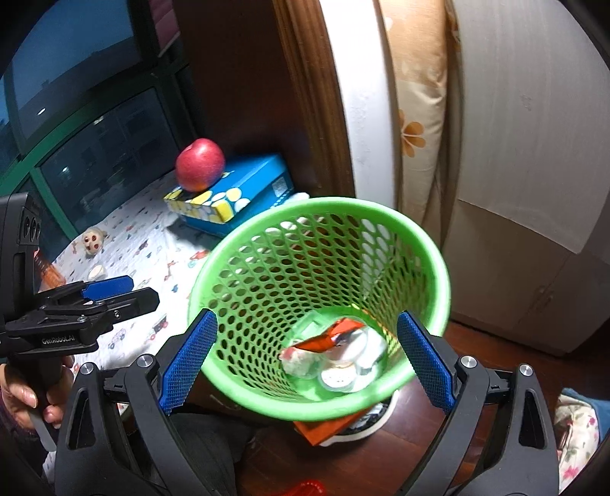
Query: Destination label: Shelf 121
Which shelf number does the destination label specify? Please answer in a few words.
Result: Shelf 121
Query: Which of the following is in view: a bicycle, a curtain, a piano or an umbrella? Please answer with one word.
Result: Curtain
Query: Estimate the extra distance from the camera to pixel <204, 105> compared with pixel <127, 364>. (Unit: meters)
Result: 0.186 m.
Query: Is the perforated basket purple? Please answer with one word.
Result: No
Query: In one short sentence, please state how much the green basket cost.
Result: The price of the green basket cannot be determined from the photo.
